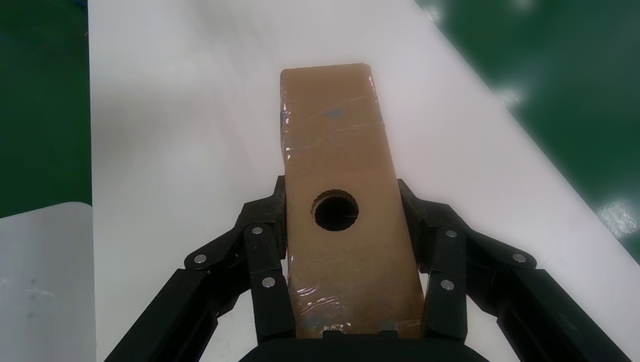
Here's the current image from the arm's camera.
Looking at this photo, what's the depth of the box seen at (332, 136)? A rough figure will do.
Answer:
0.16 m
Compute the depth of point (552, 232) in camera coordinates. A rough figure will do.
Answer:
0.36 m
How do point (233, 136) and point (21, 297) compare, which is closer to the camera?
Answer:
point (233, 136)
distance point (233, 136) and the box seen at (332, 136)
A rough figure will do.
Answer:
0.31 m
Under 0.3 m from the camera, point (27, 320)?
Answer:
no
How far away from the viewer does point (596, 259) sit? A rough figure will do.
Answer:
0.34 m
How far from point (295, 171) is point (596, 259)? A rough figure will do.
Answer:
0.37 m
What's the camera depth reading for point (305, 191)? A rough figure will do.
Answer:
0.14 m
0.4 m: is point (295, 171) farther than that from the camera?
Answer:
no
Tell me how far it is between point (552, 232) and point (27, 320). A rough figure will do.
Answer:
0.89 m
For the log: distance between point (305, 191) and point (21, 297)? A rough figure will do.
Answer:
0.81 m
